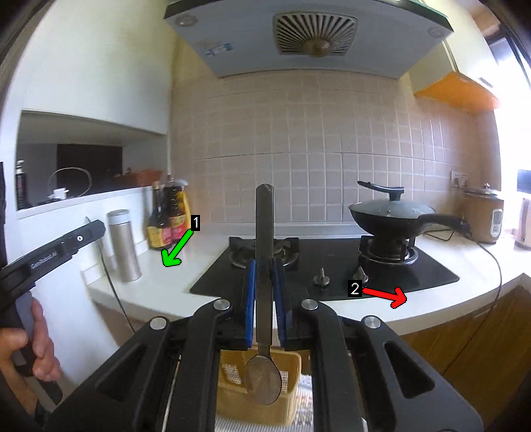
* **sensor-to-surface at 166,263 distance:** 60.8cm
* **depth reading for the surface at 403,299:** 34.5cm
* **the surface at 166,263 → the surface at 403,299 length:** 68.4cm
